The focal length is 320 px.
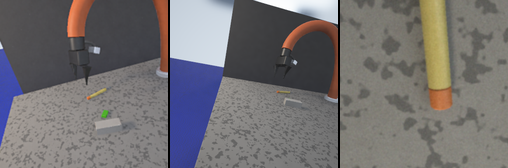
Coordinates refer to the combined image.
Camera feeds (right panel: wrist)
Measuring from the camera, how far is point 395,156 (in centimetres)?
20.1

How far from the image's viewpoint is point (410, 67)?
0.185 metres

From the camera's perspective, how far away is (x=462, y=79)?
0.621 feet

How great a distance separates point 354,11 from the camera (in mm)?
174

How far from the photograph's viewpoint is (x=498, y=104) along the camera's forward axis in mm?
196

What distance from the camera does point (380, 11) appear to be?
175 mm

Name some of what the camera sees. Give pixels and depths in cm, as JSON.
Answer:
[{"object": "marker", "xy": [434, 19], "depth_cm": 16.5}]

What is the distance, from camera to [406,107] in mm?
192
